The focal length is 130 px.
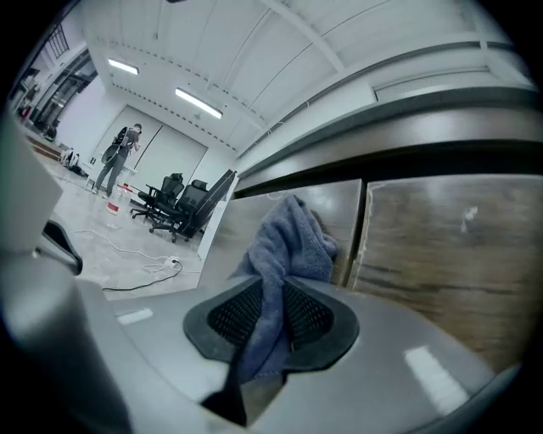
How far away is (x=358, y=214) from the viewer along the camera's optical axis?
0.295 feet

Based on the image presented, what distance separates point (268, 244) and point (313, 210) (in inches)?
2.24

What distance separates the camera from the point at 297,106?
1.65 metres

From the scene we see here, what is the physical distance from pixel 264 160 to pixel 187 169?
12.682ft

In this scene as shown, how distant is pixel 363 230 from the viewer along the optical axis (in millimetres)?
81

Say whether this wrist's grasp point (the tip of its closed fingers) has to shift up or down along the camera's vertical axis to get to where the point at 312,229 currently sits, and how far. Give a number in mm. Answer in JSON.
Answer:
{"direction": "up", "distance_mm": 41}

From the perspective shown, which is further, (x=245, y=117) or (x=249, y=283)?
(x=245, y=117)

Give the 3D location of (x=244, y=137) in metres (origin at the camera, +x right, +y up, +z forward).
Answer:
(-0.793, 2.010, 2.932)

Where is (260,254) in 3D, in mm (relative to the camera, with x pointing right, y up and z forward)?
(-13, -34, 106)

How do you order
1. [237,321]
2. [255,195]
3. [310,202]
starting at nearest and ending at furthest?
[237,321] < [310,202] < [255,195]

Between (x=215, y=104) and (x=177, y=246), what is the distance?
286.4 centimetres

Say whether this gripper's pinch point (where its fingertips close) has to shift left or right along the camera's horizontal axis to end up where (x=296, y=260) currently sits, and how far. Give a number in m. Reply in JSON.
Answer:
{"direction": "right", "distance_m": 0.024}

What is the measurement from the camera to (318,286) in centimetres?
8.0

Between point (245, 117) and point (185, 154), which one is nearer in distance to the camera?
point (245, 117)

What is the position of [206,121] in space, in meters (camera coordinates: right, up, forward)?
(-1.809, 2.470, 2.649)

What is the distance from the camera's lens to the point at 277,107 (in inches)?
75.92

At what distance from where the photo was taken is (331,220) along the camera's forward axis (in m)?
0.11

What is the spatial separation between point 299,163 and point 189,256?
171.8 centimetres

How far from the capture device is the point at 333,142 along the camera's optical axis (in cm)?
13.6

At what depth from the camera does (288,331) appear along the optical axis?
90mm

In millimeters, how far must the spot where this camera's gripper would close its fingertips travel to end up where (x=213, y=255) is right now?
263

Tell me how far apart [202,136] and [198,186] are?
217.4 cm

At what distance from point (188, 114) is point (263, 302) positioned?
4.33m

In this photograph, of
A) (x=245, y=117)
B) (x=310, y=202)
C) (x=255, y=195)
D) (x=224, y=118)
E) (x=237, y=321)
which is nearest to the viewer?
(x=237, y=321)

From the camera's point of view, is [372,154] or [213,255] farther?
[213,255]

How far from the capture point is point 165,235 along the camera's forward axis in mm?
1605

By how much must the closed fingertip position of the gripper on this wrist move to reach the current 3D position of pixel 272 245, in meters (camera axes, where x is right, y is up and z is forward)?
(0.005, 0.027, 0.002)
